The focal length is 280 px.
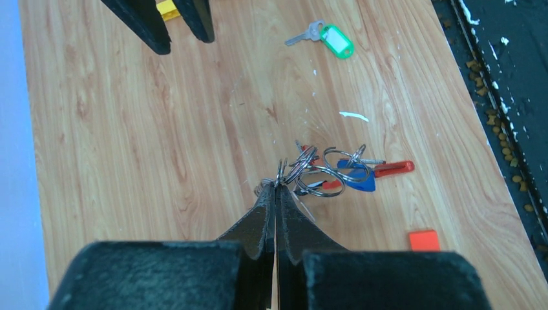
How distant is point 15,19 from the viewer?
0.593m

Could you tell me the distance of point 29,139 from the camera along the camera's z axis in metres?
0.545

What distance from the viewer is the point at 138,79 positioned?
0.447 m

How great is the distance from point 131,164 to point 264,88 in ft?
0.823

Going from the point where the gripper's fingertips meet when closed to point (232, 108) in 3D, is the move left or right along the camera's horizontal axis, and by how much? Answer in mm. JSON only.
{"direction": "left", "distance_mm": 60}

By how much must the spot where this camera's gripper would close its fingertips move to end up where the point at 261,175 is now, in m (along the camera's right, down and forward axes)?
(-0.021, 0.006, 0.202)

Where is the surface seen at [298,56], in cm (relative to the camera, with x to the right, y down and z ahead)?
(2.4, -12.4, 34.3)

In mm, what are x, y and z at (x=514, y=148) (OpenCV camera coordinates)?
(220, -8, 258)

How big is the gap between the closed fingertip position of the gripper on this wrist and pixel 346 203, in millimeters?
180

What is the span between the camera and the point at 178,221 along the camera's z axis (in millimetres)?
397

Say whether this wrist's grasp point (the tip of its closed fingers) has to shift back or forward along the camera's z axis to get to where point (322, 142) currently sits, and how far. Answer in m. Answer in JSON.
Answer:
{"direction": "forward", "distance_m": 0.174}

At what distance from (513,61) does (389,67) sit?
0.358 ft

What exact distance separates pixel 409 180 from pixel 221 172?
228mm

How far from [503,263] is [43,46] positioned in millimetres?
810

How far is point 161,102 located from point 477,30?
0.407m

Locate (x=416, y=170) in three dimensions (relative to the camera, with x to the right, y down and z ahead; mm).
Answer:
(141, 13, 285)

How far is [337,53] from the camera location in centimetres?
32.0

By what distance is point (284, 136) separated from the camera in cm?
34.3

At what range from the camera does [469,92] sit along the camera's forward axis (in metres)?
0.276

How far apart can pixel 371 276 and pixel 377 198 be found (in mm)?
283

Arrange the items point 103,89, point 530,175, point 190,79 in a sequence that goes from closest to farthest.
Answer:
point 530,175
point 190,79
point 103,89

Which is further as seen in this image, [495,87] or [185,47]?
[185,47]

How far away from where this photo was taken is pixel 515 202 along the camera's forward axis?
255mm

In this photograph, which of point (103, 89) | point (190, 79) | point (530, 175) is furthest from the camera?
point (103, 89)

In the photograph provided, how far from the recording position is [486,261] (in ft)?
0.844

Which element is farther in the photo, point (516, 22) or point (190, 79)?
point (190, 79)
